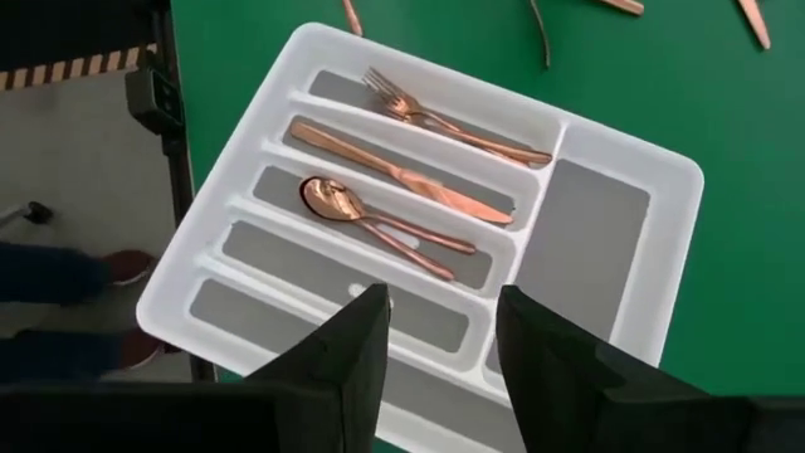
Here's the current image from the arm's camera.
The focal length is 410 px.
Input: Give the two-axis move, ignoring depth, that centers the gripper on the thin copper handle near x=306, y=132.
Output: 10.6 centimeters to the left, then 0.4 centimeters up.
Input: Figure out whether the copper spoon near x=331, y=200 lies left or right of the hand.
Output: Left.
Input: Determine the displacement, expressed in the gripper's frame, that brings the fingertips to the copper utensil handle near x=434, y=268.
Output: 1.6 centimeters to the right, then 10.4 centimeters down, then 23.0 centimeters forward.
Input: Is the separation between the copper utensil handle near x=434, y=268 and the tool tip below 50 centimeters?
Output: Yes.
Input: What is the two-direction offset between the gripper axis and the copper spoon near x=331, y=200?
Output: 7.6 centimeters to the left, then 4.8 centimeters down.
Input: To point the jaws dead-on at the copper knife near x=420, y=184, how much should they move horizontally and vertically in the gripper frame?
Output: 0.4 centimeters to the right, then 3.9 centimeters down.
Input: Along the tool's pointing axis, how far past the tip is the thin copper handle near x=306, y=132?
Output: 30.4 centimeters.
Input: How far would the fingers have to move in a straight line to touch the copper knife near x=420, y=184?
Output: 27.6 centimeters.
